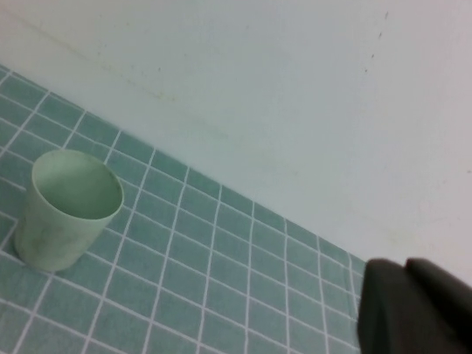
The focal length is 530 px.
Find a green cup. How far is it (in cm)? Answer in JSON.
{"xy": [74, 194], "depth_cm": 48.5}
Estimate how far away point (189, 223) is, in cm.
61.3
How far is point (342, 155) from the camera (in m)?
0.657
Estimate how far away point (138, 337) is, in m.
0.465
